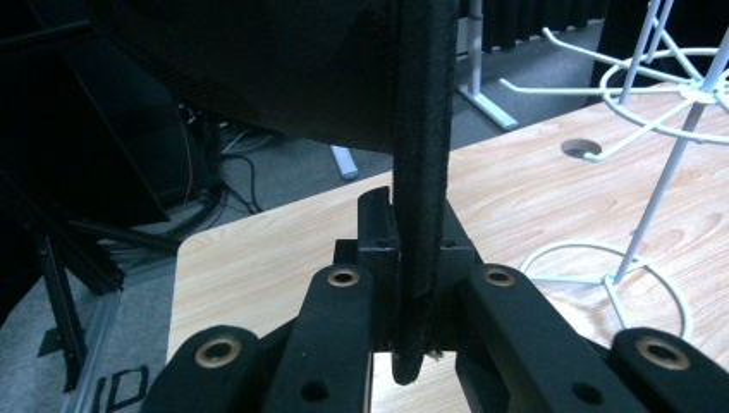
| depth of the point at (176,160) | 1.350 m |
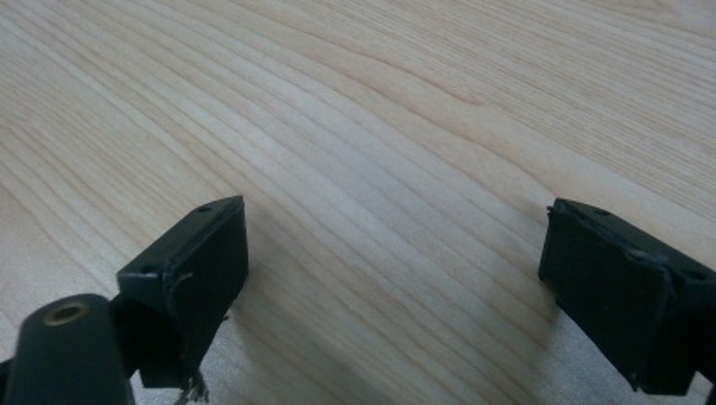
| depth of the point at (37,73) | 0.138 m |
